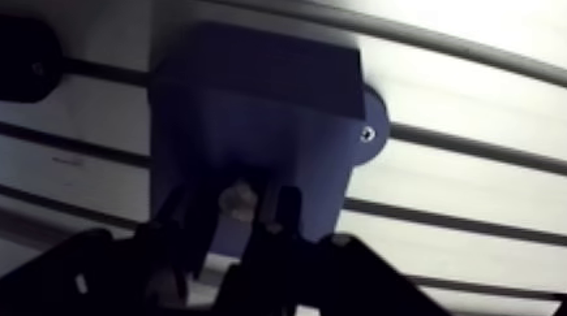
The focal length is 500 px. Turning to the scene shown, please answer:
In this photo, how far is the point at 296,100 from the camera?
172mm

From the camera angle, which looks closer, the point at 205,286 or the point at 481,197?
the point at 481,197

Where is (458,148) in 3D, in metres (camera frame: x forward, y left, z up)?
(0.250, -0.091, 0.005)

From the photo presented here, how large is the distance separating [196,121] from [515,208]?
0.19 m

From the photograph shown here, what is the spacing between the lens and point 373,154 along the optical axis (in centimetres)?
23.9

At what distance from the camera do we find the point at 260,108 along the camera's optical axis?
16.9 cm

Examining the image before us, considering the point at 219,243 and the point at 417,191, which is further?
the point at 417,191

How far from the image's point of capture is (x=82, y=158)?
0.28 m

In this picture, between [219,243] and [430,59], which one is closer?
[219,243]

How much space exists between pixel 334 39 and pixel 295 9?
0.02 m

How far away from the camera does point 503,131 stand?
23.8 centimetres

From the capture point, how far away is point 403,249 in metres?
0.29

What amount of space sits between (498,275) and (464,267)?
0.03m

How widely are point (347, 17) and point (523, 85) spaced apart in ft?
0.30

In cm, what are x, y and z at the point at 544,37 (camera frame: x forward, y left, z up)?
(20.9, -12.3, 5.8)

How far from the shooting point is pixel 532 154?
253 millimetres

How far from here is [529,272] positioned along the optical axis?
0.945 ft

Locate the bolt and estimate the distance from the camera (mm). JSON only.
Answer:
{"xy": [237, 198], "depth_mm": 178}
